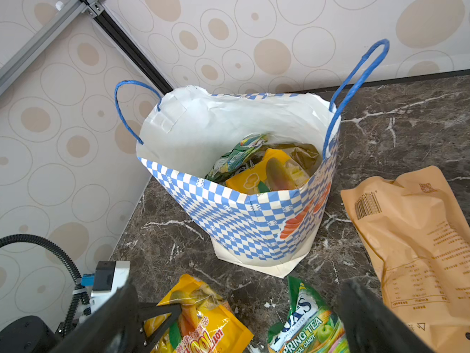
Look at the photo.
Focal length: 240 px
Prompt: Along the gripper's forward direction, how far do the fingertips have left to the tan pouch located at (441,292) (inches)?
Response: 4.9 in

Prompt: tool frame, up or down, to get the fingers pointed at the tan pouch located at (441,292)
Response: down

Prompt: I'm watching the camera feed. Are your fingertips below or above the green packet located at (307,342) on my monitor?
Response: above

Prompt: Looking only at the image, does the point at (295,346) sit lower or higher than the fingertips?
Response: lower

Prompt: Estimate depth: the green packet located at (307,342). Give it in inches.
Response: 12.7 in

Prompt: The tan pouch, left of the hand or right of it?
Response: right

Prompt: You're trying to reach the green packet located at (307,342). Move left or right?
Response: right

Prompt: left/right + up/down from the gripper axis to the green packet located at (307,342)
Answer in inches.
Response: right 3.6 in and down 10.5 in

